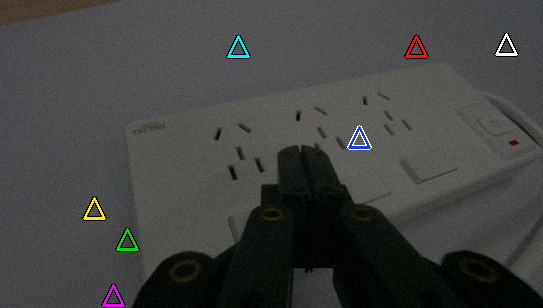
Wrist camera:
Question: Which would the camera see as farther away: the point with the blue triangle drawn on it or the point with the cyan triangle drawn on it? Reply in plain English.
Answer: The more distant is the point with the cyan triangle drawn on it.

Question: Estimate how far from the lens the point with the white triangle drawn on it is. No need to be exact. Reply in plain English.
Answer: Roughly 27 cm from the viewpoint.

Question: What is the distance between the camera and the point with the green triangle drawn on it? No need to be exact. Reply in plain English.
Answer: The point with the green triangle drawn on it sits about 13 cm away.

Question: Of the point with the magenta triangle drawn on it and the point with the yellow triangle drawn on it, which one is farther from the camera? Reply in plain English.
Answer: The point with the yellow triangle drawn on it.

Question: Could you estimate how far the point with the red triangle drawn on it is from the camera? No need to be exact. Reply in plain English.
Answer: I'd say 25 cm.

